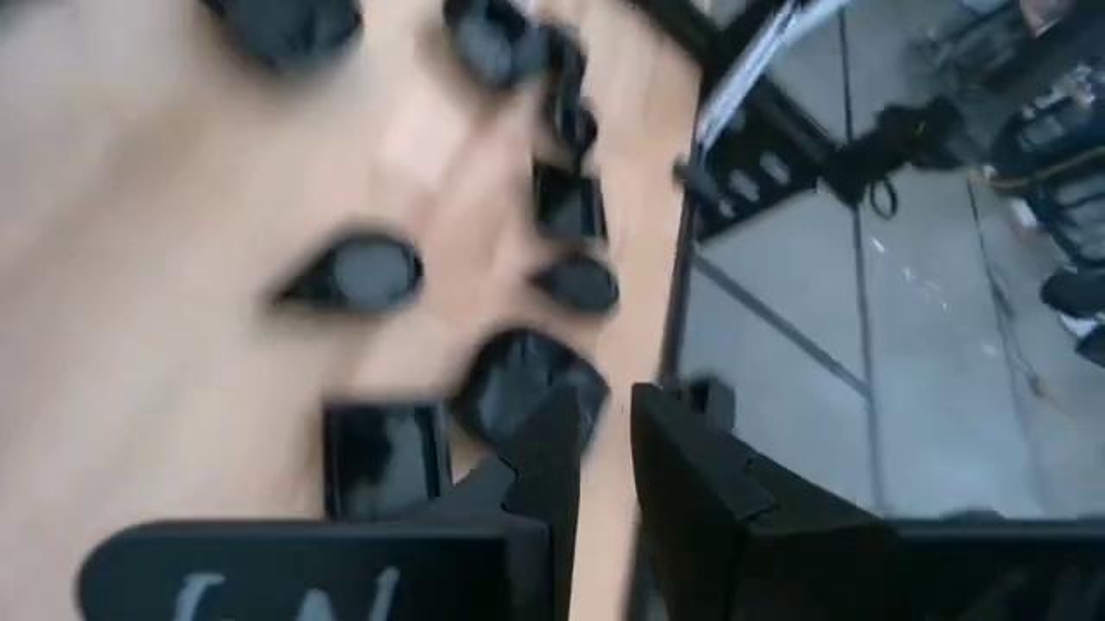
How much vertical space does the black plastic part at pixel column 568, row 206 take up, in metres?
0.015
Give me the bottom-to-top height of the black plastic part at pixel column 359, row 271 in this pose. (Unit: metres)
0.019
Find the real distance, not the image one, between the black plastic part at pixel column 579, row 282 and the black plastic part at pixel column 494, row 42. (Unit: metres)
0.185
